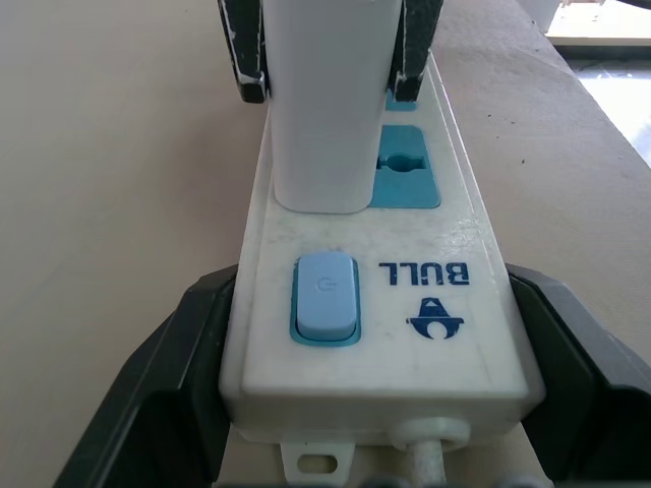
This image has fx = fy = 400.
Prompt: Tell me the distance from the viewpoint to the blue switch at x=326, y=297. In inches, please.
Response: 2.9 in

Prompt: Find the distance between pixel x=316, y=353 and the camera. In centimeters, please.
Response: 7.1 cm

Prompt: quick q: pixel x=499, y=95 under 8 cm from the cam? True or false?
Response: false

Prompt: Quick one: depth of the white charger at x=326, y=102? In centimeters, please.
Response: 7.1 cm

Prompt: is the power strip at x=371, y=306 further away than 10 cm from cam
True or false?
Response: false

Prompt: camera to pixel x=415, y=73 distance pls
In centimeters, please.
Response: 7.4 cm

